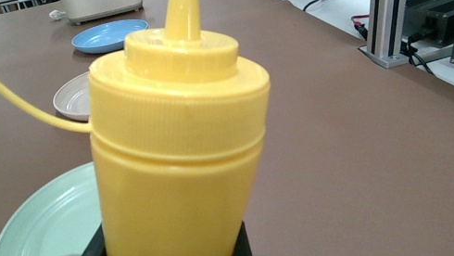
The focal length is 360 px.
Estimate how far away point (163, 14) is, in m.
1.086
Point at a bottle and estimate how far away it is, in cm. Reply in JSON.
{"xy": [179, 103], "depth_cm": 8.8}
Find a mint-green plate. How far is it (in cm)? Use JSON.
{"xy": [55, 224], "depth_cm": 38.5}
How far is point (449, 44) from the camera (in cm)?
61.4
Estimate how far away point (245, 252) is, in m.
0.130
